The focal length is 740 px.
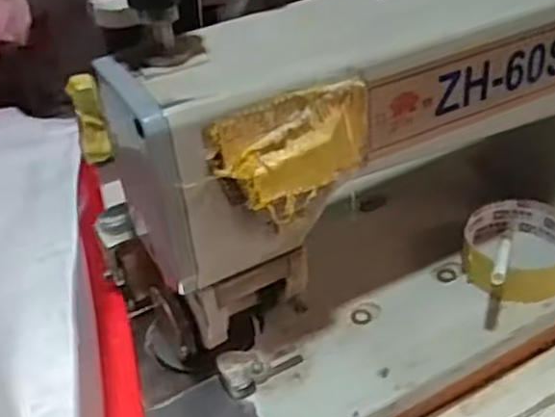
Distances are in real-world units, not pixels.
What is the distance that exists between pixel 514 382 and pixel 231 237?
0.24 metres

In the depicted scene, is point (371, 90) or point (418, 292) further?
point (418, 292)

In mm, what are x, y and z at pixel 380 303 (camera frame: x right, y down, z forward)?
(73, 67, 514)

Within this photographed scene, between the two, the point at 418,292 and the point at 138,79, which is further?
the point at 418,292

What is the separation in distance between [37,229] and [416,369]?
0.796 feet

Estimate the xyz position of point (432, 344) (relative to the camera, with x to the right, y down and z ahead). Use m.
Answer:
(0.103, 0.090, 0.480)

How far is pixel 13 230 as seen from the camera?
15.23 inches

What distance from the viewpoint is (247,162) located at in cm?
37.0

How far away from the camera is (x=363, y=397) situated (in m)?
0.45

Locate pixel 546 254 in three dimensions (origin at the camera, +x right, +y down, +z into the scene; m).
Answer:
(0.207, 0.036, 0.550)

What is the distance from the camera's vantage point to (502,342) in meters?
0.48

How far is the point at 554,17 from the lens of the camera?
440 millimetres

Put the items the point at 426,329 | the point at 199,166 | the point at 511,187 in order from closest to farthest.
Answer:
the point at 199,166, the point at 426,329, the point at 511,187

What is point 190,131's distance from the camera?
0.35 m

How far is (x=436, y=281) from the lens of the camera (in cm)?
53.2

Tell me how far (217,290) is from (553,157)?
281 mm

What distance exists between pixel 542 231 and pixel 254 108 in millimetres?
289

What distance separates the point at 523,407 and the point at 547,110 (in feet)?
0.66

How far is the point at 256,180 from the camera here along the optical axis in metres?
0.37

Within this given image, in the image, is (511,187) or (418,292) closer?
(418,292)

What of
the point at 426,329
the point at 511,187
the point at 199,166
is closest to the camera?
the point at 199,166

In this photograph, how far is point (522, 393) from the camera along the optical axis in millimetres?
497

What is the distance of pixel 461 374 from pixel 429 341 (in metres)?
0.03
